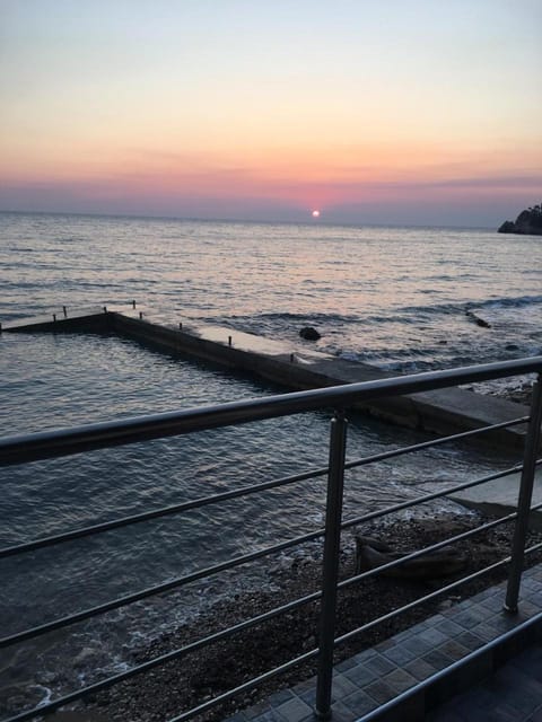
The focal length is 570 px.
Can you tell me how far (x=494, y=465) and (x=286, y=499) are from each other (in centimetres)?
408

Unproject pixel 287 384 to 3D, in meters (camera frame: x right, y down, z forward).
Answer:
(0.47, 0.67, 16.45)

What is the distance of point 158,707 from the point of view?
4355 millimetres

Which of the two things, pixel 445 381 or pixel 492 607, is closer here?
pixel 445 381

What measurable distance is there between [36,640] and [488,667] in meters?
4.62

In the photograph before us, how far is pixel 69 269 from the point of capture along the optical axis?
50.3 metres

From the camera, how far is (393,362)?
20484mm

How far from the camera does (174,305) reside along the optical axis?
114ft

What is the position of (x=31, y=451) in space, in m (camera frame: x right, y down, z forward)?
(-0.49, 0.19, 1.17)

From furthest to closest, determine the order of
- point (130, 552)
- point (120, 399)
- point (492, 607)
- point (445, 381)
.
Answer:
point (120, 399) → point (130, 552) → point (492, 607) → point (445, 381)

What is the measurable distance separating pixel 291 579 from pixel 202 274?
156 ft

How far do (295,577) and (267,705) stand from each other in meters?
4.51

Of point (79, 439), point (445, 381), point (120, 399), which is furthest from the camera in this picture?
point (120, 399)

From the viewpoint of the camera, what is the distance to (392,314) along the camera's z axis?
32812 mm

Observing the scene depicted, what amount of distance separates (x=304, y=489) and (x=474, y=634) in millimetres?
6605

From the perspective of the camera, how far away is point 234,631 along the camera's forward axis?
70.2 inches

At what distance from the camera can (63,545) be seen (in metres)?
7.23

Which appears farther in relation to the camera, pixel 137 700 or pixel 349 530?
pixel 349 530

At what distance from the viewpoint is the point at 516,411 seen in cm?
1216

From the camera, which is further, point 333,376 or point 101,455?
point 333,376

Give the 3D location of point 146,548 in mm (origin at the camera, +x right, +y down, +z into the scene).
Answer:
(-1576, 2375, 7188)

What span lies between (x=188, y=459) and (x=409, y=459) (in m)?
4.03

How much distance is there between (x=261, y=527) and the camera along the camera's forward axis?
775cm
